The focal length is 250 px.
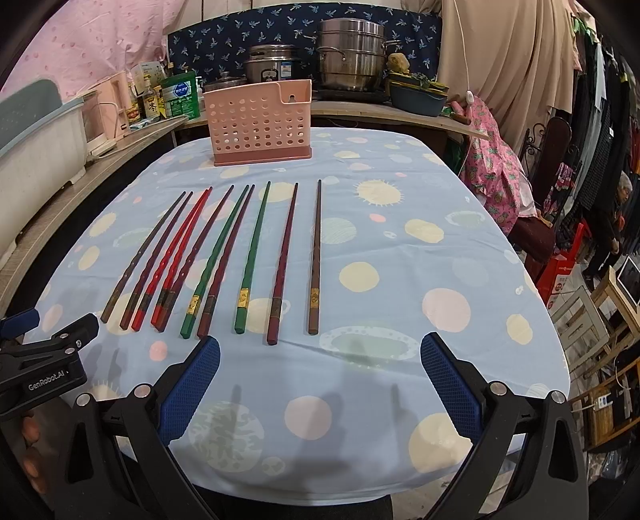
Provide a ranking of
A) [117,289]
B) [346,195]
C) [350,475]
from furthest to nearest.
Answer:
[346,195]
[117,289]
[350,475]

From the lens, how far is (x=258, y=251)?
9.52 inches

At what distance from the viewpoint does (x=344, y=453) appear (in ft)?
0.39

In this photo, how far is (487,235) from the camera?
0.27m

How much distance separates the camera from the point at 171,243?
255 mm

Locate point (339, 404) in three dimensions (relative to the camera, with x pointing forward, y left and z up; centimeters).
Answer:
(14.3, -1.1, -8.7)

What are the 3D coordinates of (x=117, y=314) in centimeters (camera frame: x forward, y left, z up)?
(18.2, 20.4, -4.5)

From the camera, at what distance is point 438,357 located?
93 millimetres

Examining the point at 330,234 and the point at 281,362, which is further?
the point at 330,234

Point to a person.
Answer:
(612,224)

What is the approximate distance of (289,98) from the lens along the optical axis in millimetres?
374

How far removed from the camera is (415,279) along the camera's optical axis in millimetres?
216

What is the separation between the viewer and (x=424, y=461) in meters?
0.11

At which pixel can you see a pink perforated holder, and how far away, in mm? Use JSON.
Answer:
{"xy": [260, 124], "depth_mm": 357}

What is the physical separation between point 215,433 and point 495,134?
1.22 meters

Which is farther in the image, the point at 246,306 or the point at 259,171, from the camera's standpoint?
the point at 259,171

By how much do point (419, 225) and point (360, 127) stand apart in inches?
25.00

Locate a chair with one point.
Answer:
[557,159]

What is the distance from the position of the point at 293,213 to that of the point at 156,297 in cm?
17.7

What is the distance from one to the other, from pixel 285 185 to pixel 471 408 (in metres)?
0.34
